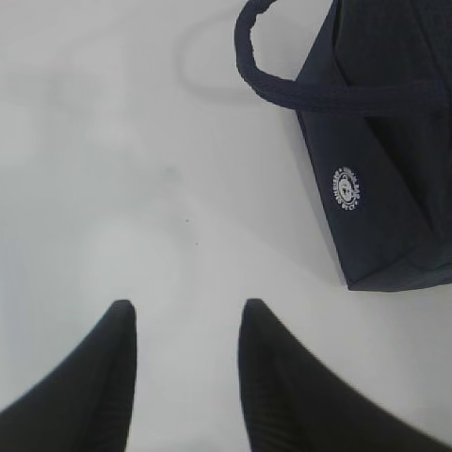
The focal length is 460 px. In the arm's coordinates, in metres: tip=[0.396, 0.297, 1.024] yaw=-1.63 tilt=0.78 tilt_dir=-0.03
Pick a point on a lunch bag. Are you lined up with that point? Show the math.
Lunch bag: at (385, 188)
Where the gripper would land if lowered straight down: (191, 387)
Gap right in the picture ≈ 0.131 m
Gap up in the picture ≈ 0.120 m
Picture right, in the arm's axes = (cos(yaw), sin(yaw)) = (cos(-1.63), sin(-1.63)) = (-0.059, -0.998)
Picture up, in the arm's axes = (-sin(yaw), cos(yaw)) = (0.998, -0.059)
Move = gap right × picture right + gap up × picture up = 0.131 × (-0.059, -0.998) + 0.120 × (0.998, -0.059) = (0.112, -0.138) m
Goal = tip + move = (0.396, 0.297) + (0.112, -0.138) = (0.508, 0.159) m
Length of the move = √(0.112² + (-0.138)²) = 0.178 m
Lined up (within 0.02 m)? 0.178 ≥ 0.02, so no
